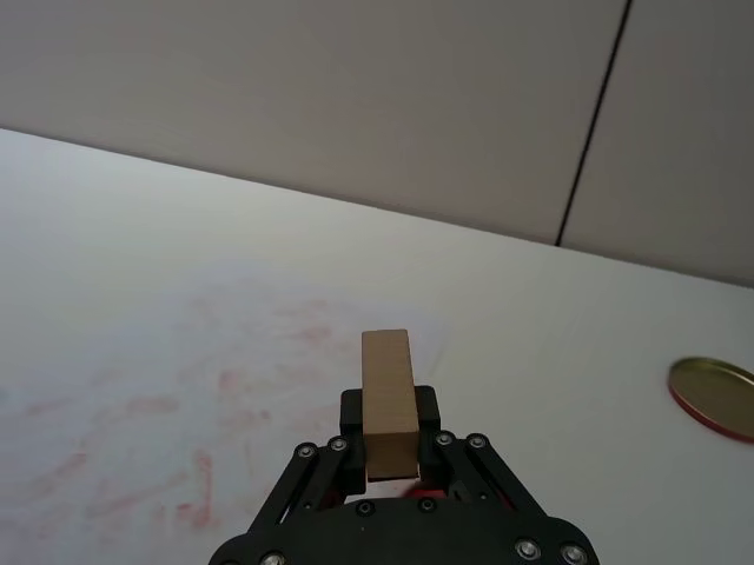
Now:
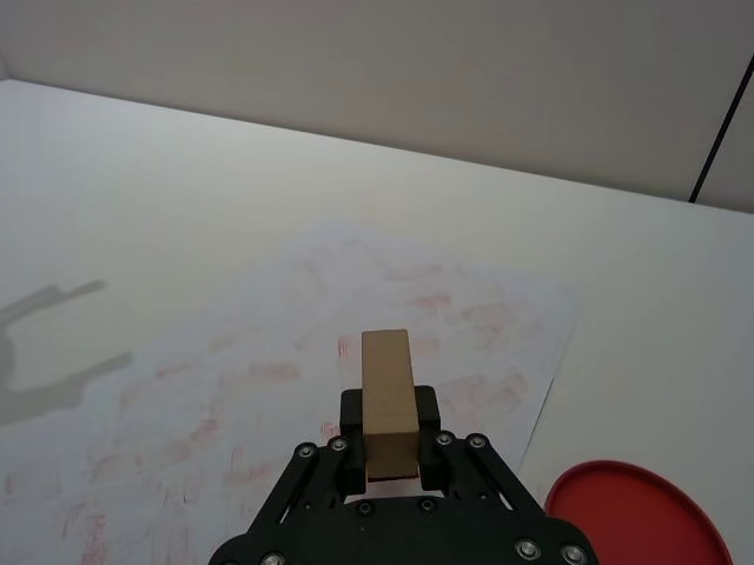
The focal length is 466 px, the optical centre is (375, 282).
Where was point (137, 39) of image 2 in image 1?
[40, 75]
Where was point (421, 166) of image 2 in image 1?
[320, 208]
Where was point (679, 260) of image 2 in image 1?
[536, 295]
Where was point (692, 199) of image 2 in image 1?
[557, 243]
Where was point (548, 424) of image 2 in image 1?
hidden
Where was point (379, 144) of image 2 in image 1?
[283, 186]
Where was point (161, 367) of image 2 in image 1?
[34, 403]
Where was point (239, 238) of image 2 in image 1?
[133, 274]
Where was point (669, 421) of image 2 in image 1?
[511, 435]
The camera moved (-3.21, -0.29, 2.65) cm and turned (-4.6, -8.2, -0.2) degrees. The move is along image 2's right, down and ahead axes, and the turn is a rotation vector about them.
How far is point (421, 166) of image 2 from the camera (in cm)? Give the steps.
Match in image 1: (320, 208)
Lens distortion: small
With the camera's turn undone = (320, 208) rotated by (4.6, 8.2, 0.2) degrees = (387, 170)
Shift in x = 387 - 421 = -34 px
Pixels from centre = 387 - 375 = 12 px
Depth = (focal length * move right - pixels from centre * move ahead) / shift = (466 * (-3.21) - 12 * 2.65) / (-34) = (-1495.86 - 31.8) / (-34) = -1527.66 / (-34) = 44.9 cm
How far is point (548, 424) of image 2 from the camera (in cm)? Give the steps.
Match in image 1: hidden, so can't triangulate
Depth by eye: about 22.7 cm
